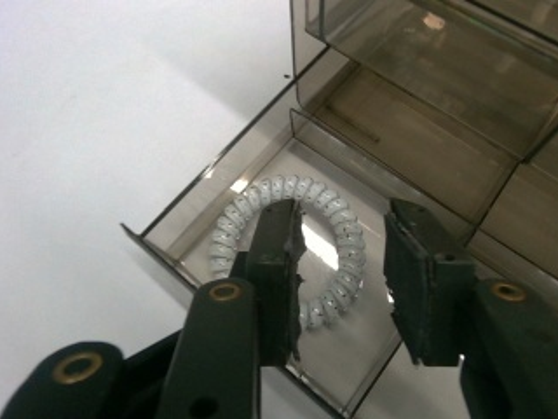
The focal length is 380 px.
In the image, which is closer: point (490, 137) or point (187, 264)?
point (490, 137)

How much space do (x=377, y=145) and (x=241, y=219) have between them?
2.39 inches

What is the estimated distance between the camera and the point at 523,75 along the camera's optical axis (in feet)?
0.27

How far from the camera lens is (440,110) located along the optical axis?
0.11 m

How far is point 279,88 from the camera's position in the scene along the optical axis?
16.3cm

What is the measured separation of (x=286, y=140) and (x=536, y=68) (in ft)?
0.28

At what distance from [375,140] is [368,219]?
34 mm

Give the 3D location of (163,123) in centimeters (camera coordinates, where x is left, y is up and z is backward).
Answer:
(4.7, 3.5, -15.9)

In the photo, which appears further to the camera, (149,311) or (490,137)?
(149,311)

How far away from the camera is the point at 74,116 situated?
0.16 meters

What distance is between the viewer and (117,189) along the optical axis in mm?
147

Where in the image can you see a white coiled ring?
[349,252]

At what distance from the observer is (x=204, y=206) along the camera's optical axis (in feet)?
0.45

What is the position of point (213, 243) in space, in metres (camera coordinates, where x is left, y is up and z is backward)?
(0.021, -0.011, -0.126)

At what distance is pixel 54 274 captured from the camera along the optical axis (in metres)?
0.14

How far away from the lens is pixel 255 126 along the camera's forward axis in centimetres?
12.7

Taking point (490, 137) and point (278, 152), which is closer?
point (490, 137)

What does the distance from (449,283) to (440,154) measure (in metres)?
0.09
